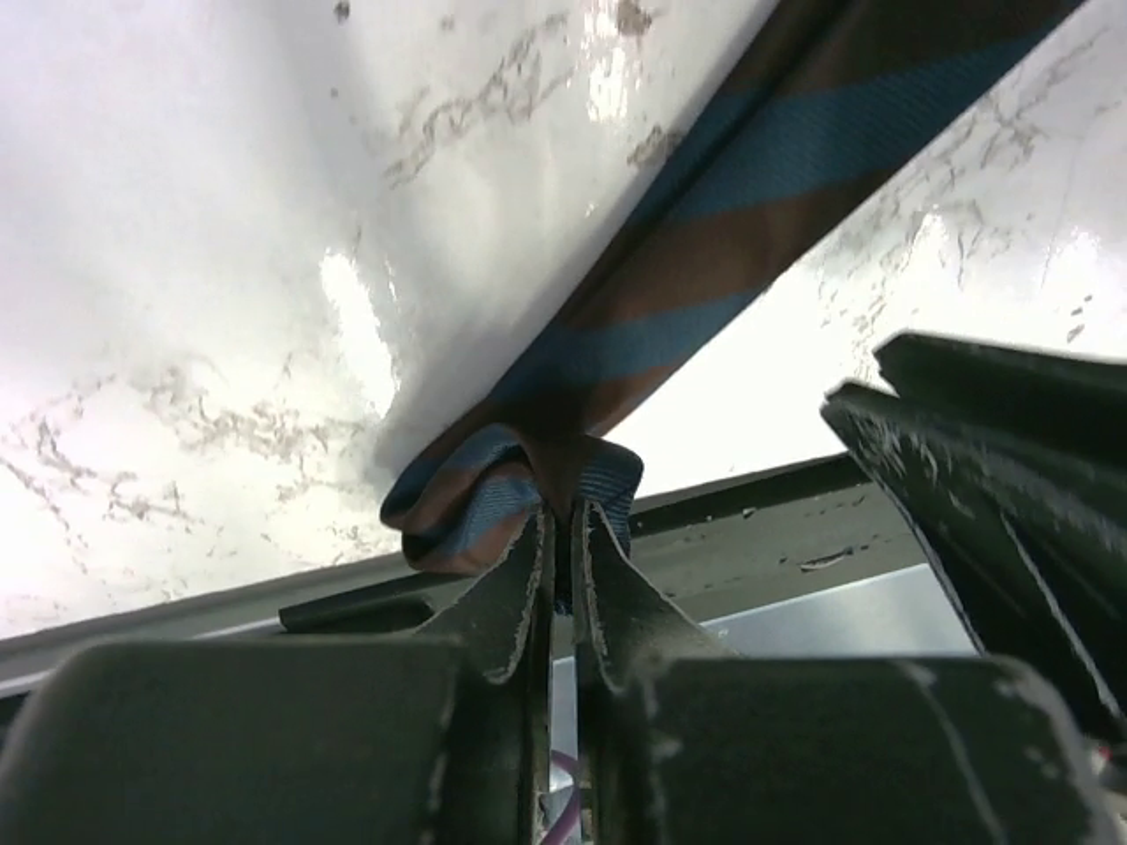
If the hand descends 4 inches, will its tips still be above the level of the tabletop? no
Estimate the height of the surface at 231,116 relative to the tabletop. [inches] approximately 0.0 inches
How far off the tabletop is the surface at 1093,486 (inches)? approximately 3.0 inches
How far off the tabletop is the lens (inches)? approximately 4.3 inches
